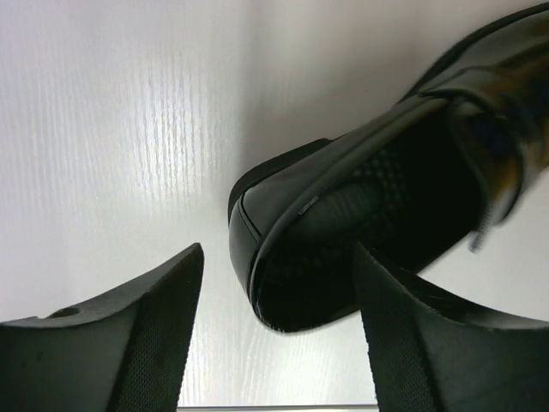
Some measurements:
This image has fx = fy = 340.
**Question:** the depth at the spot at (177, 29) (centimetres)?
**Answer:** Estimated at 20.5 centimetres.

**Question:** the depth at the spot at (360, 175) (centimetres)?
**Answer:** Estimated at 22.5 centimetres.

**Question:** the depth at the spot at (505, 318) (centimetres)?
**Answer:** Estimated at 6.8 centimetres.

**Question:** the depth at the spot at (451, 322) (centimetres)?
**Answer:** Estimated at 6.3 centimetres.

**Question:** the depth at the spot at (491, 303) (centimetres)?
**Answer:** Estimated at 30.1 centimetres.

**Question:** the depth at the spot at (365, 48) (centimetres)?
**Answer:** Estimated at 22.0 centimetres.

